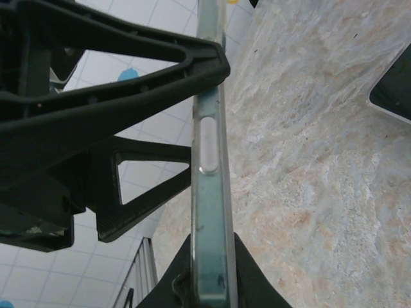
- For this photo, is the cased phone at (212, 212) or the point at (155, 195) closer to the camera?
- Closer: the cased phone at (212, 212)
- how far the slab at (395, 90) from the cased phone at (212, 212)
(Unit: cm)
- Just about 18.5 cm.
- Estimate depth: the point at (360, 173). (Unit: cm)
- I'd say 19.8 cm.
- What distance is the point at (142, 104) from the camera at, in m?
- It's 0.071 m away.
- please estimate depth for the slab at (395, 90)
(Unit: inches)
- About 7.1 in from the camera.
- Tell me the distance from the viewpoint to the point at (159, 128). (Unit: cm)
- 63.6 cm from the camera.
